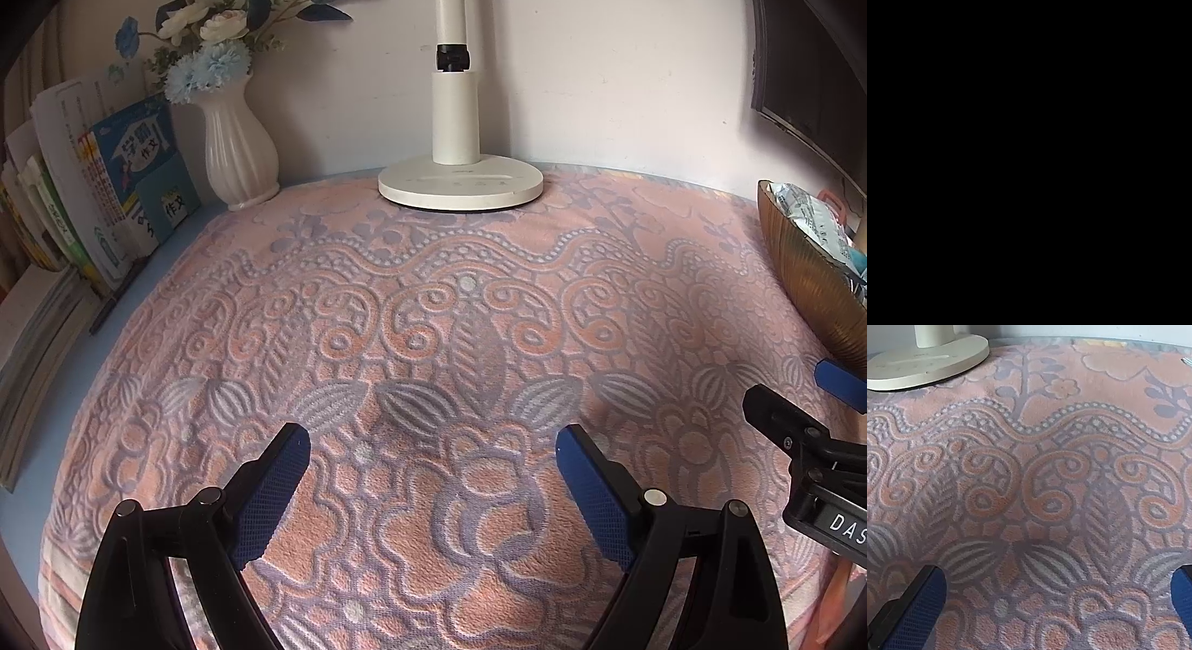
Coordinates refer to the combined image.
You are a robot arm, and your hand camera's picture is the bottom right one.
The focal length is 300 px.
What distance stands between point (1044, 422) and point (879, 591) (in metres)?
0.158

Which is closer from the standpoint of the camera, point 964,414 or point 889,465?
point 889,465

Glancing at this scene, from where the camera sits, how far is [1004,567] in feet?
0.469

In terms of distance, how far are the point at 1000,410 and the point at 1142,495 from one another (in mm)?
129

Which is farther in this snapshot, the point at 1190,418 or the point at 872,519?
the point at 1190,418

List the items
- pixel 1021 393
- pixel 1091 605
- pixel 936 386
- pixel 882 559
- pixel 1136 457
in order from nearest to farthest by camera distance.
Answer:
pixel 1091 605 → pixel 882 559 → pixel 1136 457 → pixel 1021 393 → pixel 936 386

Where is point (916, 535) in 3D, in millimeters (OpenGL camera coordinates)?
(-63, -27, -159)

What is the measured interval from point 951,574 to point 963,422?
0.124m

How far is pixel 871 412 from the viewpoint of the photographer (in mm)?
257

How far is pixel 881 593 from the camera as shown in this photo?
0.136m

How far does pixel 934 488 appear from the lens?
0.594 ft

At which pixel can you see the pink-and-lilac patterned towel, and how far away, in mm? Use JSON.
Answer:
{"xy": [1033, 462], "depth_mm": 192}

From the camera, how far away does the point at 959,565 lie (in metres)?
0.145

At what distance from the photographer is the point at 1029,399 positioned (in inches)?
9.53

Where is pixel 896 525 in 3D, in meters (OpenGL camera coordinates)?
(-0.078, -0.022, -0.165)

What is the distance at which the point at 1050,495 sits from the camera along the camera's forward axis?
0.561 feet

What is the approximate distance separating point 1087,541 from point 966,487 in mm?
80

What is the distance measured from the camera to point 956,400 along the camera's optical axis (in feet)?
0.826
